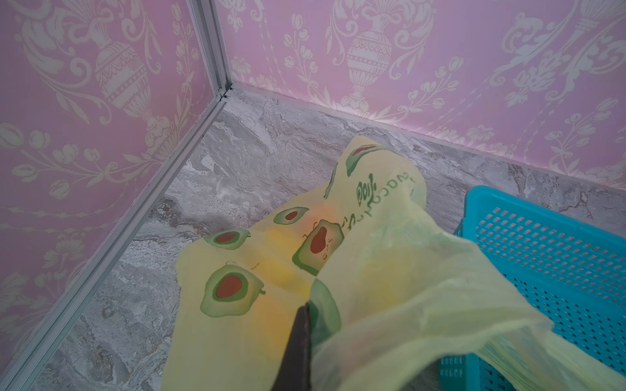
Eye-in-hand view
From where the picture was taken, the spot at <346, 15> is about thirty-eight centimetres away.
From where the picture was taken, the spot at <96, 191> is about thirty-two centimetres away.
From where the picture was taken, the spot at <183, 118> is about forty-six centimetres away.
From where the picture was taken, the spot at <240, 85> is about fifty-three centimetres away.
